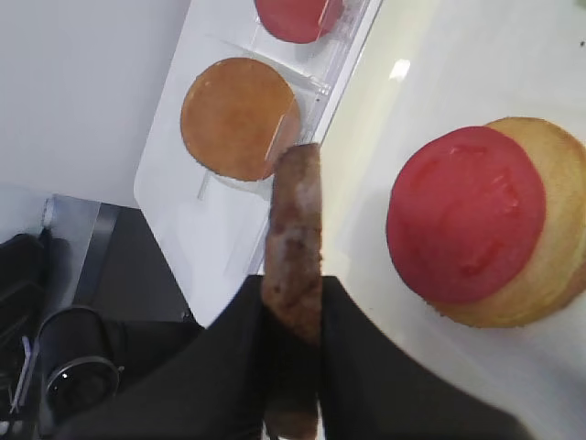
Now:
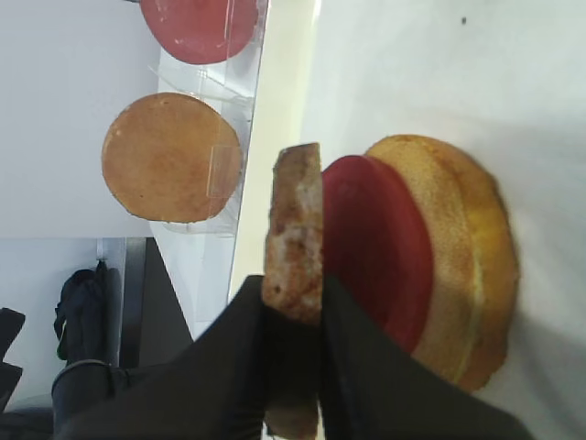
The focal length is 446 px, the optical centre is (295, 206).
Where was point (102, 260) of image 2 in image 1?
[47, 228]
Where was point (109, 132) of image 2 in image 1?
[196, 82]
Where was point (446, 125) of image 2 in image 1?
[553, 116]
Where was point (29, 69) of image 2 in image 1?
[48, 14]
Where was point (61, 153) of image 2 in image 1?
[59, 104]
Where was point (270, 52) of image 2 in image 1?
[373, 42]
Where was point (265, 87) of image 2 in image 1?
[360, 70]
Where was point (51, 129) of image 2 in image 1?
[55, 78]
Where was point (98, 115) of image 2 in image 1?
[105, 75]
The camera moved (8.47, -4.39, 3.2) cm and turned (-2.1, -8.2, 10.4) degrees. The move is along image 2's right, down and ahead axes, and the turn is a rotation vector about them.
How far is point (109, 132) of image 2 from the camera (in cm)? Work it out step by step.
Same point in image 1: (196, 82)
Lens distortion: small
With the camera's turn undone = (196, 82) rotated by (2.1, 8.2, -10.4) degrees = (239, 82)
Parallax in x = 239 - 109 = 130 px
Pixels from centre = 239 - 295 = -56 px
Depth = (focal length · move right - pixels from centre · move ahead) / parallax = (446 · 8.47 - (-56) · 3.2) / 130 = (3777.62 - (-179.2)) / 130 = 3956.82 / 130 = 30.4 cm
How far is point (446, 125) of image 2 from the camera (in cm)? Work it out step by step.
Same point in image 1: (553, 116)
Lens distortion: small
With the camera's turn undone = (553, 116) rotated by (2.1, 8.2, -10.4) degrees = (624, 33)
Parallax in x = 624 - 446 = 178 px
Pixels from centre = 624 - 295 = 329 px
Depth = (focal length · move right - pixels from centre · move ahead) / parallax = (446 · 8.47 - 329 · 3.2) / 178 = (3777.62 - 1052.8) / 178 = 2724.82 / 178 = 15.3 cm
